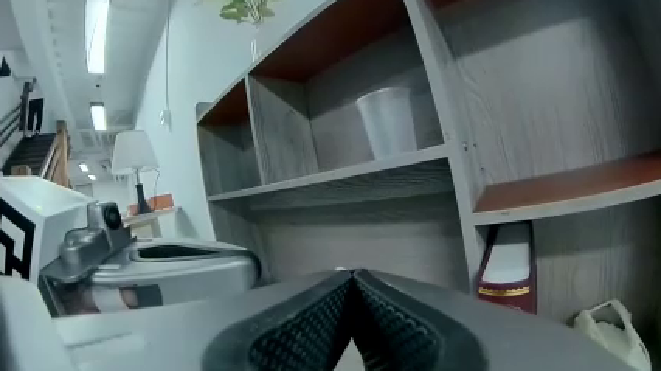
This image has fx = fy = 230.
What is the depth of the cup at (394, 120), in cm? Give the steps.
Actual size: about 5.8 cm
Edge pixels: (364, 129), (412, 115)
Size in the image = sqrt((412 - 364)^2 + (129 - 115)^2) = 50 px
Depth = focal length * actual size / size in the image = 230 * 5.8 / 50 = 26.7 cm
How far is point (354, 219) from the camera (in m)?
0.435
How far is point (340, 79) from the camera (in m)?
0.425
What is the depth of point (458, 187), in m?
0.198
